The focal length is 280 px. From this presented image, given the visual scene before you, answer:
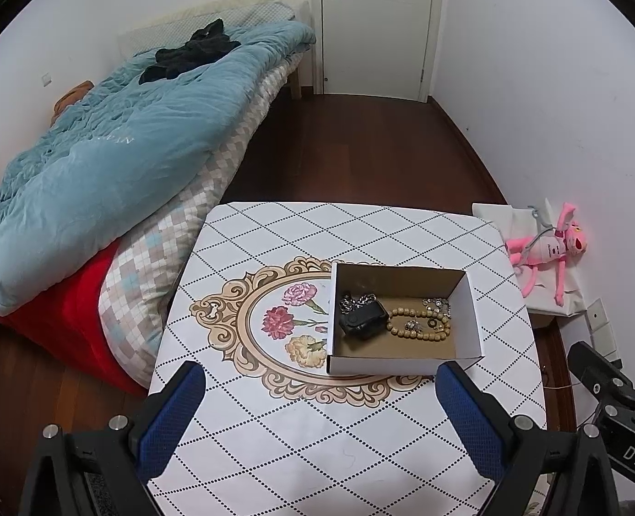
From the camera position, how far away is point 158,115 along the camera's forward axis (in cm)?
46.7

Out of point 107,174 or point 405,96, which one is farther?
point 405,96

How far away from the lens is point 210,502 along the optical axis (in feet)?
0.709

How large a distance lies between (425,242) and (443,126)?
1.740 metres

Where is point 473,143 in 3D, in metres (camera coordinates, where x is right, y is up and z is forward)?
(0.909, 0.696, 1.377)

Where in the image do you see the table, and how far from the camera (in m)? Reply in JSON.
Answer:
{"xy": [317, 451], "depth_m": 0.265}

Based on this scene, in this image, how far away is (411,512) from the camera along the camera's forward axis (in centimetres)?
20.8

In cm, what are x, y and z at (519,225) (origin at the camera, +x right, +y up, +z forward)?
(71.2, 13.2, 80.4)

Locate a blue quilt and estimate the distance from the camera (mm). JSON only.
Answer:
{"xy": [101, 162], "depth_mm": 361}

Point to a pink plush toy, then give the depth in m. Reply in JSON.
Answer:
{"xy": [550, 249], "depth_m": 0.659}

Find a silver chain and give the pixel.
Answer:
(351, 304)

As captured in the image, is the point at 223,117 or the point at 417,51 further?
the point at 417,51

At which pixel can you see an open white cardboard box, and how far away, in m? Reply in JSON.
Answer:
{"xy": [404, 366], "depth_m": 0.285}

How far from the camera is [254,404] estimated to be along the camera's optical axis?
30.0cm

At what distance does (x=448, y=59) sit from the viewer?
57.49 inches

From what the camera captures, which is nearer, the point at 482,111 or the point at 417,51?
the point at 482,111

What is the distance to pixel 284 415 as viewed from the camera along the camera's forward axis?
29.1cm

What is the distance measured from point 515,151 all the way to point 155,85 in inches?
64.92

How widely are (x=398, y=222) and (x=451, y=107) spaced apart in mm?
1695

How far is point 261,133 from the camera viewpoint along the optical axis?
63.14 inches

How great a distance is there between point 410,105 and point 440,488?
2.349 metres

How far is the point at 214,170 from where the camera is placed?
598 mm

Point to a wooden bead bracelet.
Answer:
[413,326]
